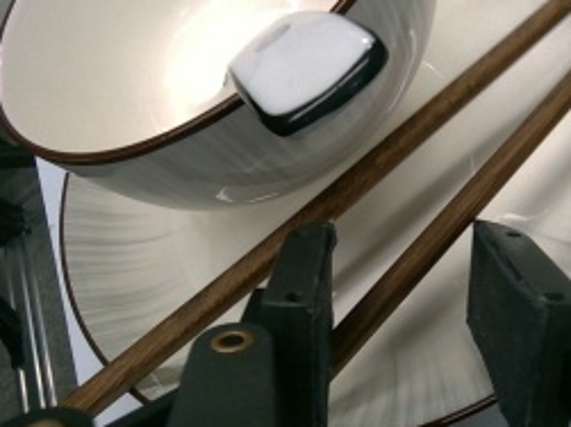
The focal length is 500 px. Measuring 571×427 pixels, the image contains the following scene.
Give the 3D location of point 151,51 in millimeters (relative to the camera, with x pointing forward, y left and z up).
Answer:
(163, 41, 51)

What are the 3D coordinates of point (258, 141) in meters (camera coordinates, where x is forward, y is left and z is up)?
(0.098, 0.005, 0.014)

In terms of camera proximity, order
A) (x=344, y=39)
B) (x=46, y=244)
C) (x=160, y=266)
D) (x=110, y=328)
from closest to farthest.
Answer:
(x=344, y=39) < (x=110, y=328) < (x=160, y=266) < (x=46, y=244)

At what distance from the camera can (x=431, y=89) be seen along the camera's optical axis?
15.0 cm

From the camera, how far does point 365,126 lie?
0.372 feet

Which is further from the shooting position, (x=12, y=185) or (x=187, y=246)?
(x=12, y=185)

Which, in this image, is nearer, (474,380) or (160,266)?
(474,380)

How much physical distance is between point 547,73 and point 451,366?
8.7cm

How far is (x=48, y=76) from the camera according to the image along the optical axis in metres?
0.143

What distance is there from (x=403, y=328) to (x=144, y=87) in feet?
0.348

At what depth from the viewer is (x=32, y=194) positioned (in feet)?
4.485

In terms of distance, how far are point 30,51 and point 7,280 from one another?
1.297 meters

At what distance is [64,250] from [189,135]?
0.088 meters

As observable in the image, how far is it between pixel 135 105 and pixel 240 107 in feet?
0.251

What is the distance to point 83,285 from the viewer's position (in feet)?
0.505

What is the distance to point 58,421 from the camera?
5.9 cm

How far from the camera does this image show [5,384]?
1.136 metres

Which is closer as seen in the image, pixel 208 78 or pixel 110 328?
pixel 110 328

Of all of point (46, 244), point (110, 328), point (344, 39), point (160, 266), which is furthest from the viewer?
point (46, 244)

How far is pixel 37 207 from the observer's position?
4.391 feet

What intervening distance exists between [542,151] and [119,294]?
129mm

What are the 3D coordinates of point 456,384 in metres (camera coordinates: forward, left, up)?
(0.099, -0.036, -0.036)

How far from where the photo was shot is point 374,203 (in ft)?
0.473
